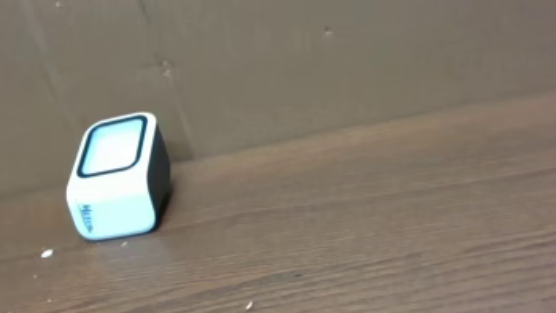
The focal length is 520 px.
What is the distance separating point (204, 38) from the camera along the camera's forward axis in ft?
1.954

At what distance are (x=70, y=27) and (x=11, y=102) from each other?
134mm

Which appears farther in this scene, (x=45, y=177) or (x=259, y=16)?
(x=45, y=177)

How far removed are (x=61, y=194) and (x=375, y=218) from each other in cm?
42.1

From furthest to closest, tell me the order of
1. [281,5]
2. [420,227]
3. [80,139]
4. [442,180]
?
1. [80,139]
2. [281,5]
3. [442,180]
4. [420,227]

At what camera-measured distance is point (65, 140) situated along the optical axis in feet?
2.155

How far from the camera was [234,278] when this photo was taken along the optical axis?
1.362 ft

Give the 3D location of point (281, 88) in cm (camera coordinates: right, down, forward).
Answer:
(0.3, -8.0, 61.5)

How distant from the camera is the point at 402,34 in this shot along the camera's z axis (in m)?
0.584

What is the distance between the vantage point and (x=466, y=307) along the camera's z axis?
338mm

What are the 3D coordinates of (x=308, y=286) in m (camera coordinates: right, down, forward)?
(0.023, 0.099, 0.388)

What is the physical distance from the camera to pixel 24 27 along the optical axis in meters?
0.598

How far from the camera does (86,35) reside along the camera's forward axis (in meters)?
0.599

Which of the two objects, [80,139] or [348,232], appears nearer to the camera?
[348,232]

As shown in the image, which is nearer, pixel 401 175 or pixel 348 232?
pixel 348 232

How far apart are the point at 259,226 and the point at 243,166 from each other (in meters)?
0.138

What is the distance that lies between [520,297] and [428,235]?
0.089m

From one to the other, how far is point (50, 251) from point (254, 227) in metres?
0.225

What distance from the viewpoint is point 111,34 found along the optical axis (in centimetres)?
59.7

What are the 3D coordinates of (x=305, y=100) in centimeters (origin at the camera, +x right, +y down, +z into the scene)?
(3.2, -6.5, 62.1)

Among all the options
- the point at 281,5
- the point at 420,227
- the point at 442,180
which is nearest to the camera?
the point at 420,227

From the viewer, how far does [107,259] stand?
0.483m

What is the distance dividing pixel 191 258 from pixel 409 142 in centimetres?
26.3
